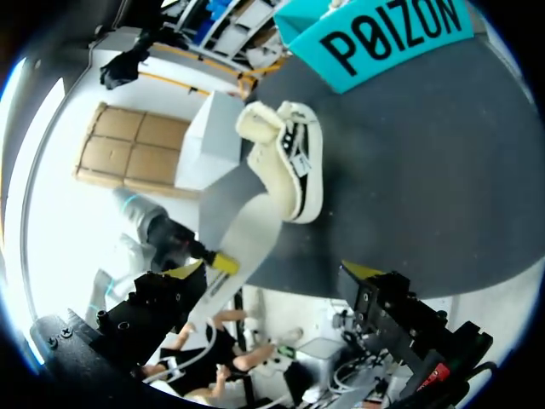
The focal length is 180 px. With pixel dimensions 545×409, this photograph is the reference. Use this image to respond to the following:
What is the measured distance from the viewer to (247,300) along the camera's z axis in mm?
1599

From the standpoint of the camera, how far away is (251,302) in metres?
1.54

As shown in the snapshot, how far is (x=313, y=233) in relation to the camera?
318 millimetres

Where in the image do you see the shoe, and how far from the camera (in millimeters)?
[286, 163], 279 millimeters

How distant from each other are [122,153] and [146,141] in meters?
0.27

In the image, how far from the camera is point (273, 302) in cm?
137.1

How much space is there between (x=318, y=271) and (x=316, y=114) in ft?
1.04

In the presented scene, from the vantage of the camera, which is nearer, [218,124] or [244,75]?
[218,124]

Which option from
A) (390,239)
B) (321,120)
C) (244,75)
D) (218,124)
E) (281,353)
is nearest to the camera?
(390,239)

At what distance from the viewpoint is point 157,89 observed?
1.48 m

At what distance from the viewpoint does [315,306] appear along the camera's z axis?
1.06m

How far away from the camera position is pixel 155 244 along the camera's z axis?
272 millimetres

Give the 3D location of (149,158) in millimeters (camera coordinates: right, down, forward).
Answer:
(-1089, -389, 1291)

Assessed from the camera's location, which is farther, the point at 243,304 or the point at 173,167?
the point at 243,304

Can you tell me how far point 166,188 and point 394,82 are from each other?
5.236 ft

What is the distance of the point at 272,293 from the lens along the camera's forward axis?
55.12 inches

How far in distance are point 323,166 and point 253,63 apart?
2.52m

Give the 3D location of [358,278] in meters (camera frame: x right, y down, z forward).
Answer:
(0.040, 0.036, 0.074)
